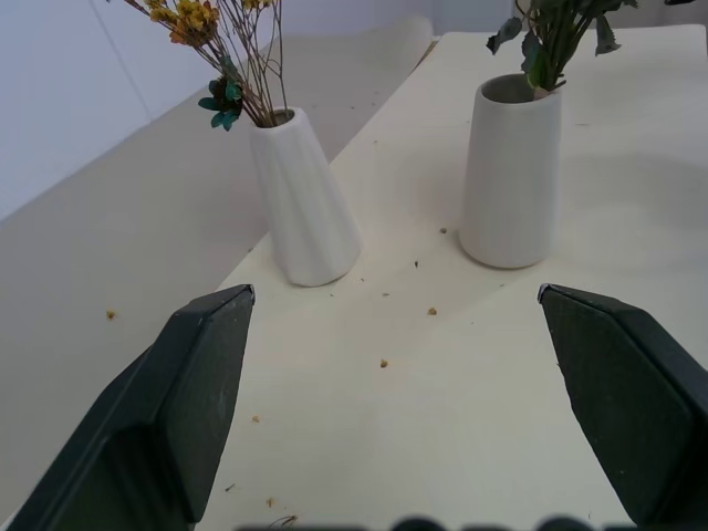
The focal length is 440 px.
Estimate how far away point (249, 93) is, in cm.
28.5
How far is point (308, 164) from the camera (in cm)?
32.2
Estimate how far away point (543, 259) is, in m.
0.366
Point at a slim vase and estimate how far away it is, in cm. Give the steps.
Location: (315, 237)
Opposite edges: (266, 211), (337, 183)
Span in pixels = √((337 − 266)² + (211 − 183)²) = 76 px
True span ≈ 6.2 cm
Distance = focal length × true span / span in pixels = 440 × 6.2 / 76 = 35.9 cm
